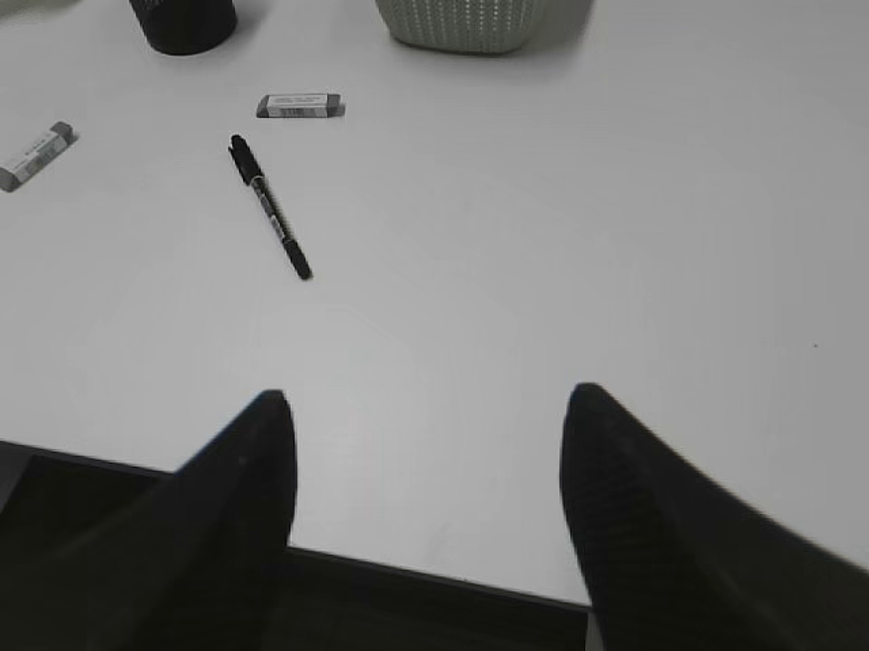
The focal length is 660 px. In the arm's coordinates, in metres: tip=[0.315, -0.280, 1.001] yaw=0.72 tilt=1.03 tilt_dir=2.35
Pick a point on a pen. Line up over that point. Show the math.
Pen: at (270, 208)
Spot straight below the gripper: (469, 631)
Gap right in the image ≈ -0.119 m
Gap up in the image ≈ 0.253 m
Image right, in the arm's axes = (cos(yaw), sin(yaw)) = (cos(0.72), sin(0.72)) = (0.752, 0.659)
Image up, in the arm's axes = (-sin(yaw), cos(yaw)) = (-0.659, 0.752)
Move = gap right * image right + gap up * image up = -0.119 * (0.752, 0.659) + 0.253 * (-0.659, 0.752) = (-0.256, 0.112) m
Target = tip + move = (0.315, -0.280) + (-0.256, 0.112) = (0.059, -0.168) m
Length of the move = sqrt((-0.256)^2 + 0.112^2) = 0.279 m
Already lined up (within 0.02 m)? 0.279 >= 0.02, so no
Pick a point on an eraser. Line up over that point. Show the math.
Eraser: at (300, 103)
Spot straight below the gripper: (469, 631)
Gap right in the image ≈ -0.108 m
Gap up in the image ≈ 0.353 m
Image right, in the arm's axes = (cos(yaw), sin(yaw)) = (cos(0.72), sin(0.72)) = (0.752, 0.659)
Image up, in the arm's axes = (-sin(yaw), cos(yaw)) = (-0.659, 0.752)
Move = gap right * image right + gap up * image up = -0.108 * (0.752, 0.659) + 0.353 * (-0.659, 0.752) = (-0.314, 0.194) m
Target = tip + move = (0.315, -0.280) + (-0.314, 0.194) = (0.001, -0.086) m
Length of the move = sqrt((-0.314)^2 + 0.194^2) = 0.369 m
Already lined up (within 0.02 m)? 0.369 >= 0.02, so no
